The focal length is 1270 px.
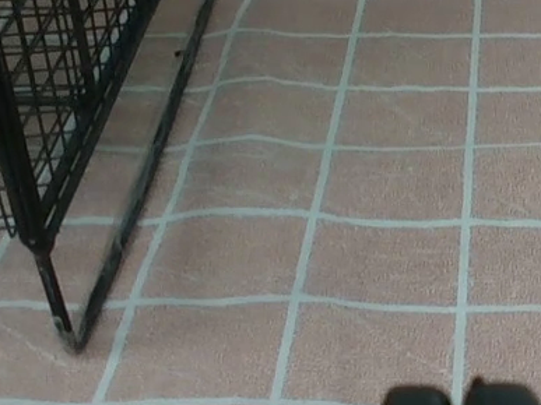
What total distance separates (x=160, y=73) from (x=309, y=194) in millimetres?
100

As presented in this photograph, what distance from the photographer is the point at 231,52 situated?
19.18 inches

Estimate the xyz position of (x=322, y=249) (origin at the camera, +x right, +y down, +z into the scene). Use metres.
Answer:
(0.016, 0.014, 0.384)

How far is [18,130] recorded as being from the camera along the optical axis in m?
0.307

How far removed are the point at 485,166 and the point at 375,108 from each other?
53 millimetres

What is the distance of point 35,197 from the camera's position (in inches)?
12.69

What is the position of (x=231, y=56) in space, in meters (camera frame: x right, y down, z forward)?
(-0.015, -0.056, 0.485)

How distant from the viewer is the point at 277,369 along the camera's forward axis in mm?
346

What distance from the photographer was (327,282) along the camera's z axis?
372 mm

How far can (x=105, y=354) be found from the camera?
357mm

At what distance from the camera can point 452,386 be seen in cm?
33.3

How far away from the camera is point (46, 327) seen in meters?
0.370

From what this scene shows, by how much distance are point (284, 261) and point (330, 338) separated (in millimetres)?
37

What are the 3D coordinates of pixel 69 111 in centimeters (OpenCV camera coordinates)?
(-5.6, -2.6, 36.3)

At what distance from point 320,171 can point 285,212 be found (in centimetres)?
2.5

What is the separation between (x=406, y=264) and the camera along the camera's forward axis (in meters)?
0.375
